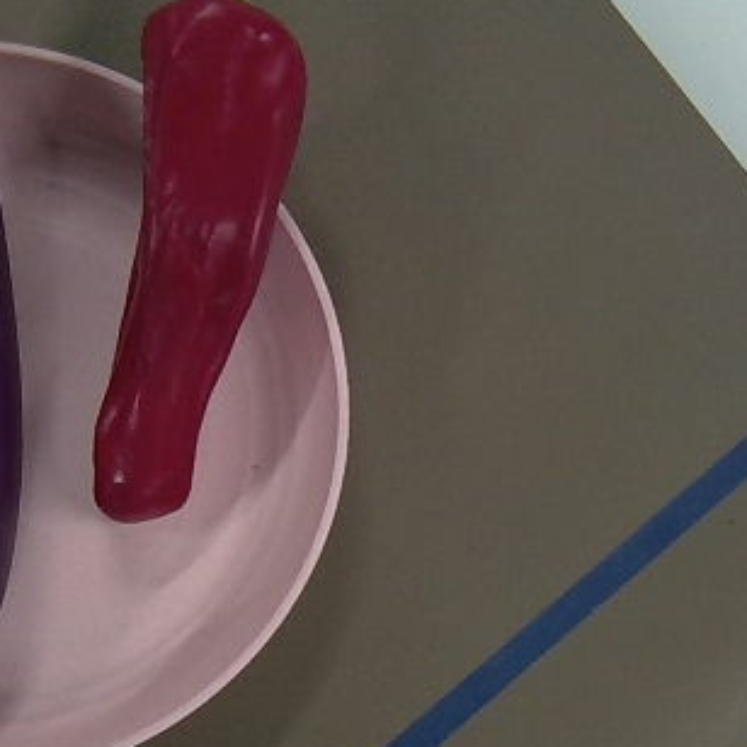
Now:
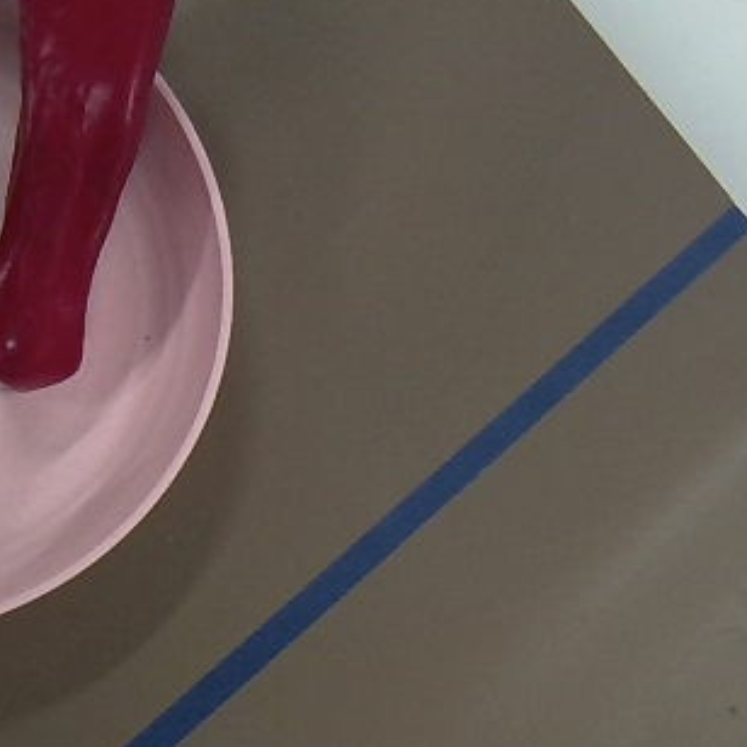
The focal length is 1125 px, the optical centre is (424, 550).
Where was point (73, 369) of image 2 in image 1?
[181, 502]
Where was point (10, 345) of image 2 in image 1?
[119, 480]
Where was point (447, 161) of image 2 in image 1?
[568, 283]
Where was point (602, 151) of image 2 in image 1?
[731, 274]
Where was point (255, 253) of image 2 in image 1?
[368, 378]
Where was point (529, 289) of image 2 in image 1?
[651, 419]
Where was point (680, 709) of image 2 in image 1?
out of view
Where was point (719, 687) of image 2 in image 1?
out of view
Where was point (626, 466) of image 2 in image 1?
out of view
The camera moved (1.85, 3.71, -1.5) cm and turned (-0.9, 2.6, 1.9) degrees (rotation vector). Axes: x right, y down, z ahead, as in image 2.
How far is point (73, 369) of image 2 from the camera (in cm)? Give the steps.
Same point in image 1: (181, 502)
Lens distortion: small
With the camera's turn undone = (181, 502) rotated by (0.9, -2.6, -1.9) degrees = (125, 493)
Parallax in y = 493 − 369 = 124 px
Pixels from centre = 493 − 550 = -57 px
Depth = (focal length × move down − pixels from centre × move ahead) / parallax = (1125 × 3.71 − (-57) × (-1.5)) / 124 = (4173.75 − 85.5) / 124 = 4088.25 / 124 = 33.0 cm
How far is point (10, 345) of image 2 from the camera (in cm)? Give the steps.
Same point in image 1: (119, 480)
Lens distortion: small
With the camera's turn undone = (119, 480) rotated by (0.9, -2.6, -1.9) degrees = (61, 472)
Parallax in y = 472 − 345 = 127 px
Pixels from centre = 472 − 550 = -78 px
Depth = (focal length × move down − pixels from centre × move ahead) / parallax = (1125 × 3.71 − (-78) × (-1.5)) / 127 = (4173.75 − 117) / 127 = 4056.75 / 127 = 31.9 cm
